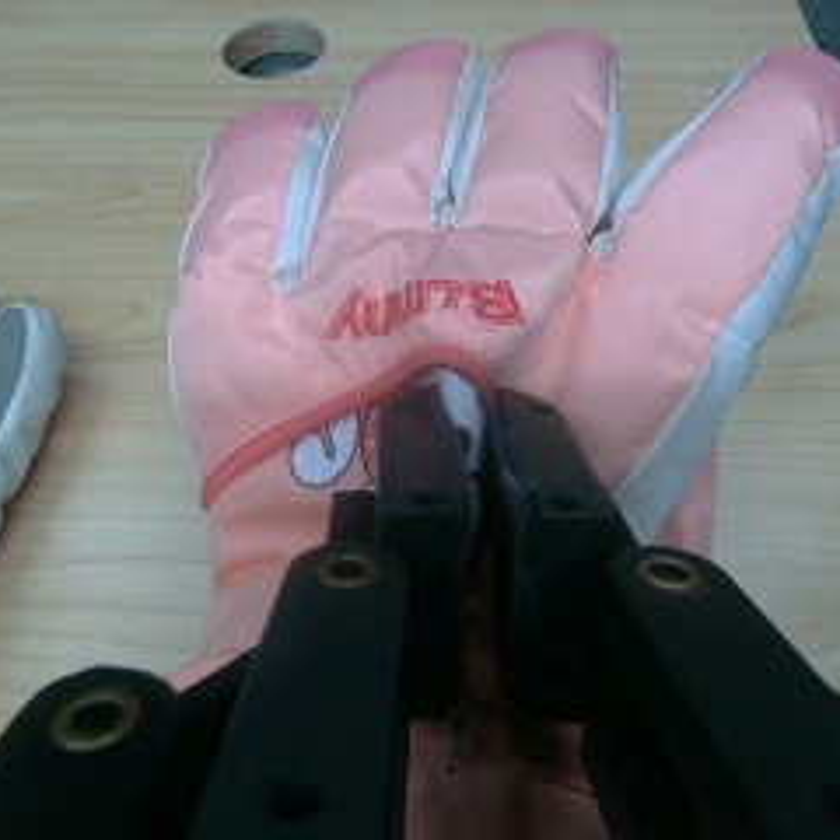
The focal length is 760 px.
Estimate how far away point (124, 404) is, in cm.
25.3
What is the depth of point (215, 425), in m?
0.133
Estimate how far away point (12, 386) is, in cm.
22.3
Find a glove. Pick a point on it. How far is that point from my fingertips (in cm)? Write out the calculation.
Where the fingertips would meet: pixel (447, 463), depth ≈ 11.2 cm
Glove: pixel (435, 236), depth ≈ 13.2 cm
Forward = object depth - fingertip depth = 13.2 - 11.2 = 2.0 cm
Right of the fingertips ≈ 0.0 cm
Down from the fingertips ≈ -3.8 cm
Total distance = √(forward² + right² + down²) = √(2.0² + 0.0² + (-3.8)²) = 4.3 cm
